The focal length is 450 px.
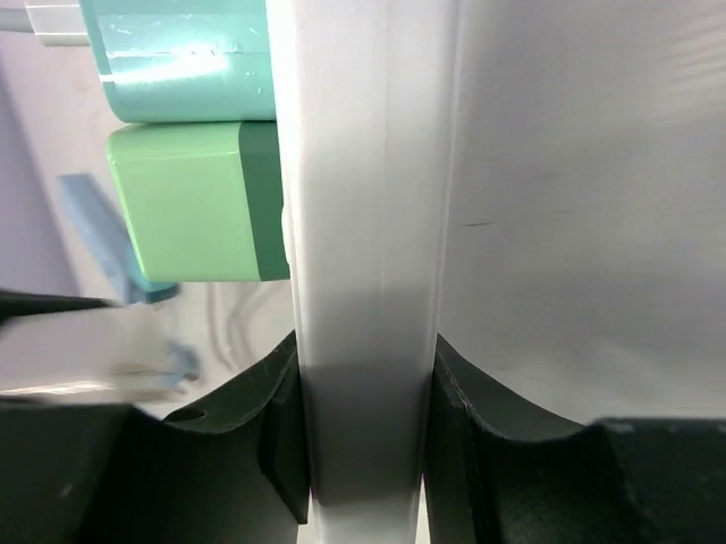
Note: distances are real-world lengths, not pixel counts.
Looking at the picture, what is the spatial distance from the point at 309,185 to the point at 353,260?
16 mm

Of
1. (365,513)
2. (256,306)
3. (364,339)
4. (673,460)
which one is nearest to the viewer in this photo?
(673,460)

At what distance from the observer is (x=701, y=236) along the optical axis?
0.121 meters

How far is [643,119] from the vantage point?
12.2 cm

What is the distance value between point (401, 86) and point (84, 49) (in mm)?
450

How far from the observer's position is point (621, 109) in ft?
0.412

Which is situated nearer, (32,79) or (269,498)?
(269,498)

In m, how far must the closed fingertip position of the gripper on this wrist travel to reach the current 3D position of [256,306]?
0.175

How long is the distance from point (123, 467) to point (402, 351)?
0.060 m

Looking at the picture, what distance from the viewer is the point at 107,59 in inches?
3.84

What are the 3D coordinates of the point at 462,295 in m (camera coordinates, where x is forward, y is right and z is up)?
(0.183, 0.037, -0.007)

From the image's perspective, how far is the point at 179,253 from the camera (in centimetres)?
11.1

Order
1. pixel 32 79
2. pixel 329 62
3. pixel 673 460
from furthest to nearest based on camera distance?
pixel 32 79
pixel 329 62
pixel 673 460

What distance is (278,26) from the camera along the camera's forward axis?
0.227ft

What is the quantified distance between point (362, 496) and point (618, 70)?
134 mm

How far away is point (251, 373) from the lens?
98mm

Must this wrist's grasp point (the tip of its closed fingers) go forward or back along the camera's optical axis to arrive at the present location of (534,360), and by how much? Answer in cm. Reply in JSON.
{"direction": "forward", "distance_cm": 1.9}

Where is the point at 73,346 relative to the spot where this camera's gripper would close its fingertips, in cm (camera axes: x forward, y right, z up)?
(0.8, -10.5, -0.6)

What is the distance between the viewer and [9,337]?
6.71 inches

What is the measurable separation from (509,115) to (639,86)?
39 millimetres

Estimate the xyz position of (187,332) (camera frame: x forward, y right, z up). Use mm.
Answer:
(412, -171, -50)

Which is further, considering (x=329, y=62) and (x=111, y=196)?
(x=111, y=196)

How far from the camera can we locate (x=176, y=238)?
4.31 inches

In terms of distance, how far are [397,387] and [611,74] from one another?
0.106 meters

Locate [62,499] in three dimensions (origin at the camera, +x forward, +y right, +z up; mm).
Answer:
(32, -22, -16)

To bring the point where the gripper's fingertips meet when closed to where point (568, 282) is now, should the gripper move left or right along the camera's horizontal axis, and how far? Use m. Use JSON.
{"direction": "right", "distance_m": 0.068}

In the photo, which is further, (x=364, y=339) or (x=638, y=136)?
(x=638, y=136)
